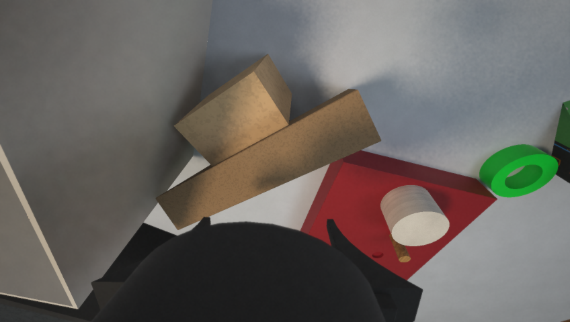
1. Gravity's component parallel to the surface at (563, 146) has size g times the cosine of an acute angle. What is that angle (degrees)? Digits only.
0
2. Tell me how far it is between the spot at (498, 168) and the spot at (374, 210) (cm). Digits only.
12.8
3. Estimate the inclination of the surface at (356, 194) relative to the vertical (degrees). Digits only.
90
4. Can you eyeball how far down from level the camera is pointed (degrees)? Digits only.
56
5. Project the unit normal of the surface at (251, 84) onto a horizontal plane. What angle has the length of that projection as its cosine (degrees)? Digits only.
90
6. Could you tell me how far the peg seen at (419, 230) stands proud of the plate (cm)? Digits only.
3.5
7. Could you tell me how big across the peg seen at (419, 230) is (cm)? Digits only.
5.0
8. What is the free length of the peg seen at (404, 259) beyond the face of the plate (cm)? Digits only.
3.1
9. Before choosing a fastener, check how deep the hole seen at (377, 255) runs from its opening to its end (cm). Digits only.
0.4
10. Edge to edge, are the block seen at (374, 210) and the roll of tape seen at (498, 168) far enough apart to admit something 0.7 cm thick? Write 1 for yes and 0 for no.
0
